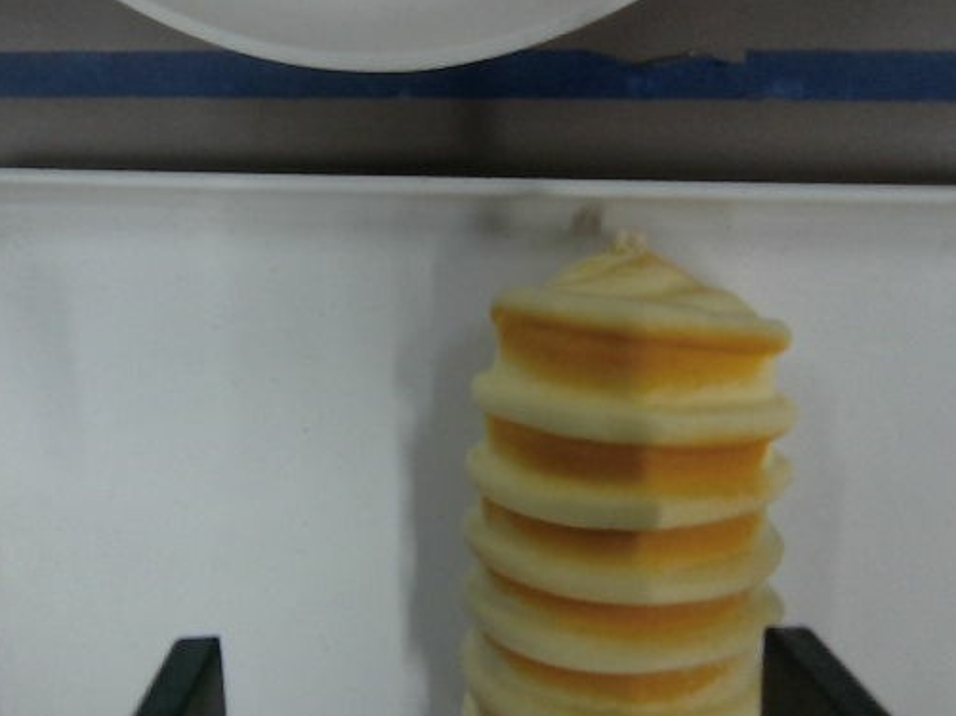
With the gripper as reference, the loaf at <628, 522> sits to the right.
